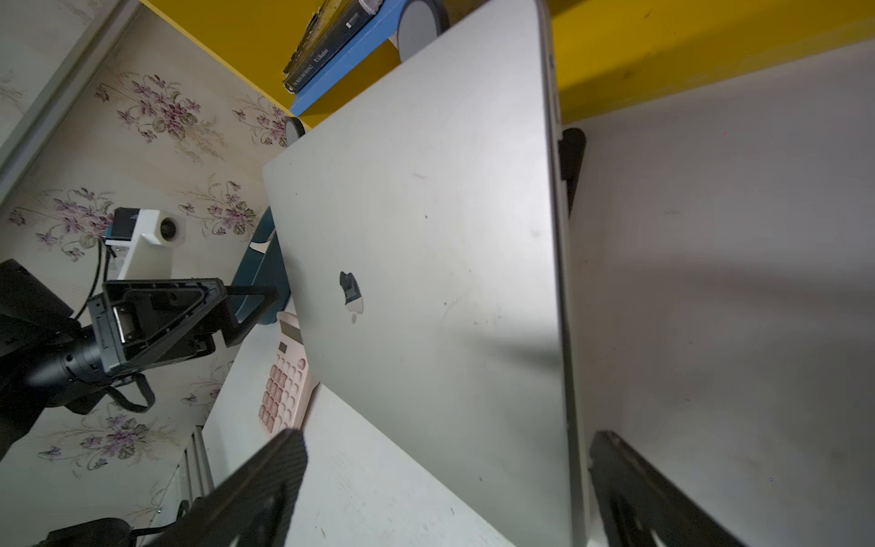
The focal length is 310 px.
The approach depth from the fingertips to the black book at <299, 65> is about 0.353 m.
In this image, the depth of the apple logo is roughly 0.218 m.
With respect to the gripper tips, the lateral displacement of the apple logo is 0.063 m to the left.
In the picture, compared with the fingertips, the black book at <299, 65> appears higher.
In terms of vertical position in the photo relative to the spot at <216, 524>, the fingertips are further up.
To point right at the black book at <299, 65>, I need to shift 0.167 m to the left and 0.129 m up.
